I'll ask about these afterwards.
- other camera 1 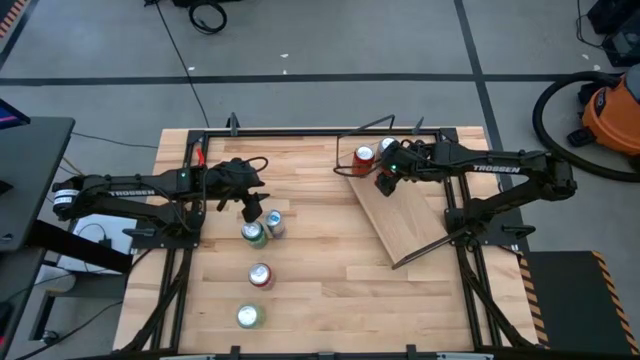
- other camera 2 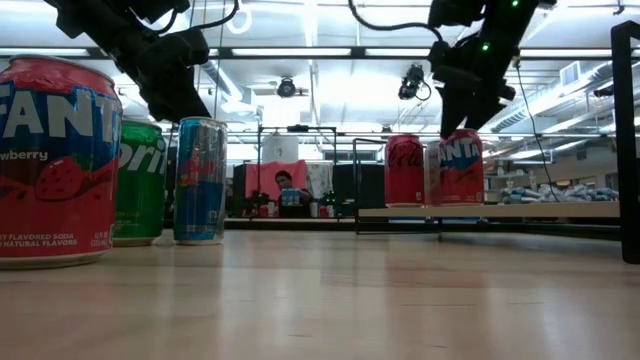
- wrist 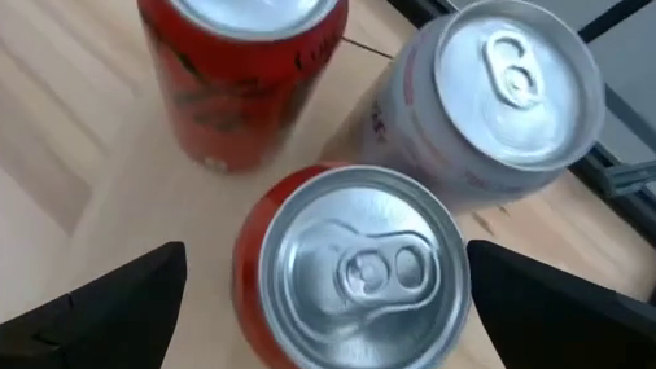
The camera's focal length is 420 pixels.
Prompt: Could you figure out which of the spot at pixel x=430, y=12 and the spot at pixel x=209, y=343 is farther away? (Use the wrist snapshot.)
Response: the spot at pixel x=430, y=12

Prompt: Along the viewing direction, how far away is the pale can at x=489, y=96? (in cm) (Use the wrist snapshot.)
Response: around 12.3 cm

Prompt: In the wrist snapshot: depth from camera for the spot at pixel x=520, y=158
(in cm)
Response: around 12.4 cm

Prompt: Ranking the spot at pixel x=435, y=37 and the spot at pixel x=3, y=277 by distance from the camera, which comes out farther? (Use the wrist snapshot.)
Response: the spot at pixel x=3, y=277

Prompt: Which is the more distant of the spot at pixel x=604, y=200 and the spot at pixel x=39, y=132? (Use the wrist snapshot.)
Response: the spot at pixel x=604, y=200

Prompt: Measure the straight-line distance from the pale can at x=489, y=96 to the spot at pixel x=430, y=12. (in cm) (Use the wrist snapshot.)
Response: around 22.1 cm

